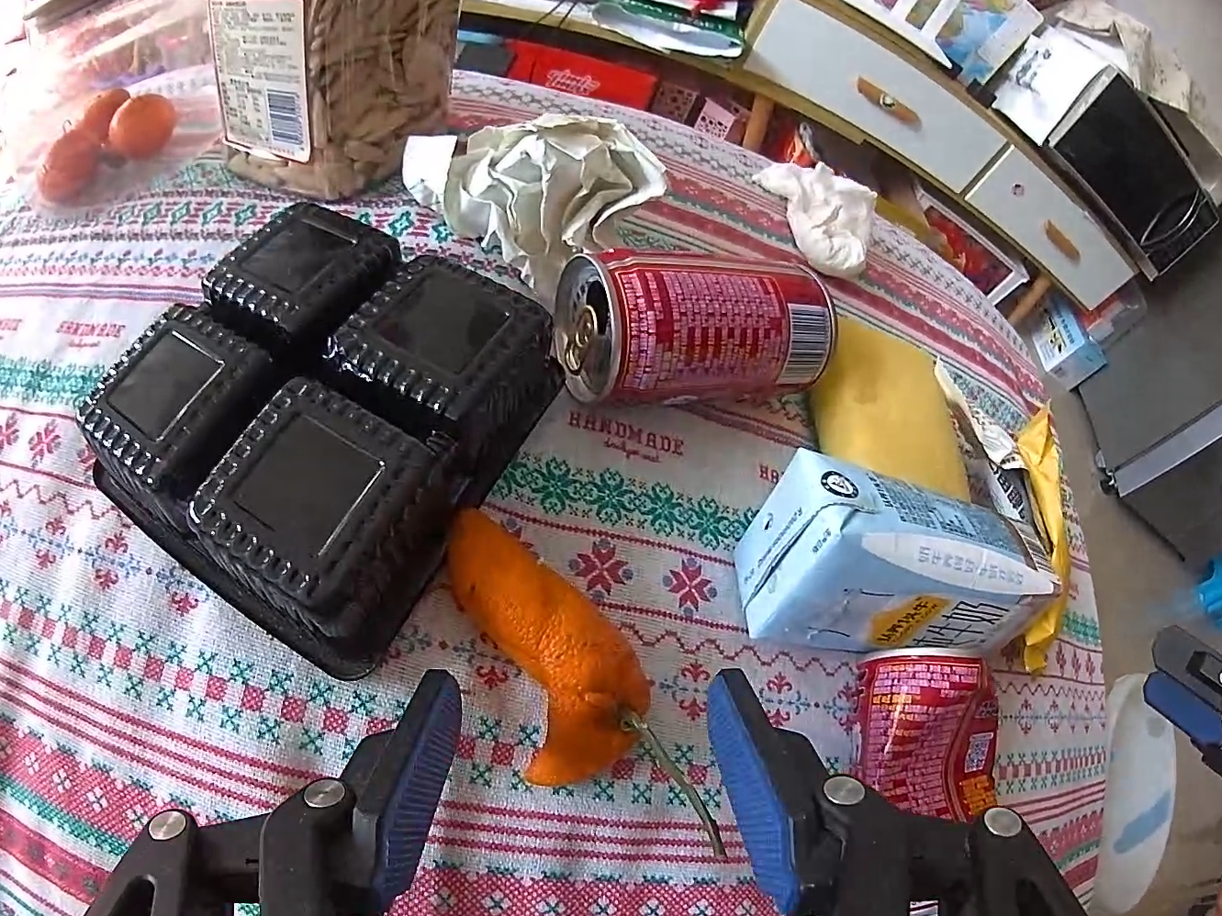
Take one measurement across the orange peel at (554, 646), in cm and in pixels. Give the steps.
Physical span: about 6.5 cm
Endpoints: (509, 531), (603, 770)
Apparent span = sqrt((603 - 509)^2 + (770 - 531)^2) = 257 px
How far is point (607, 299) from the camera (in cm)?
15.3
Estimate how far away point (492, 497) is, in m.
0.162
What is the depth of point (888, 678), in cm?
14.6
